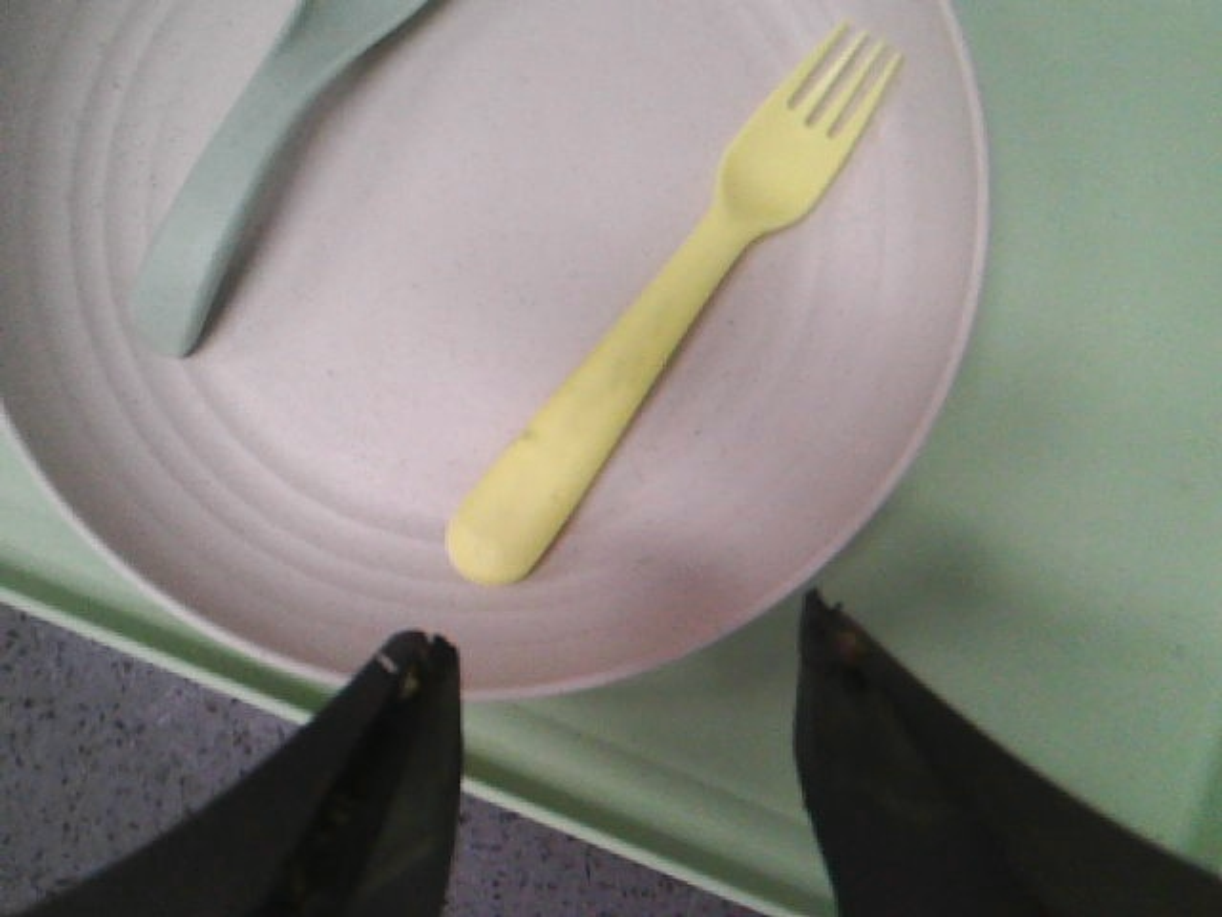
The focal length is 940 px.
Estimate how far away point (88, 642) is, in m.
0.22
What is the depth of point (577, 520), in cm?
22.7
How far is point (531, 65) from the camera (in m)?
0.24
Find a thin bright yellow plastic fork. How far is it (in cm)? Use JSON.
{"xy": [787, 153], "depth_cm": 23.3}
